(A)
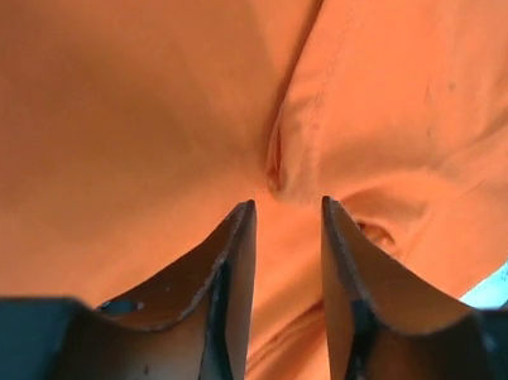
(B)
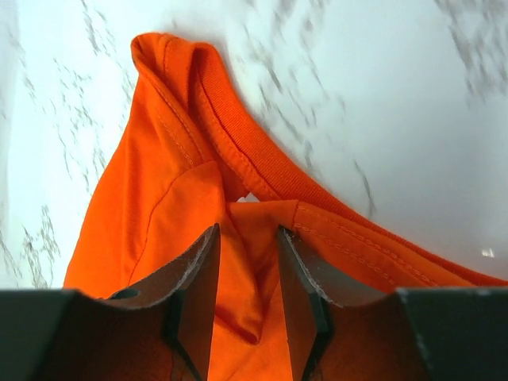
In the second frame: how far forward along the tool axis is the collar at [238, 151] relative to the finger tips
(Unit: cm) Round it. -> 3 centimeters
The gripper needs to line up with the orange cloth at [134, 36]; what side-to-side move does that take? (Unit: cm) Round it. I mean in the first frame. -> 4 centimeters left
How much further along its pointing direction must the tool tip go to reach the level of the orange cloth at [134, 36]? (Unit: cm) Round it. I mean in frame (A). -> 3 centimeters
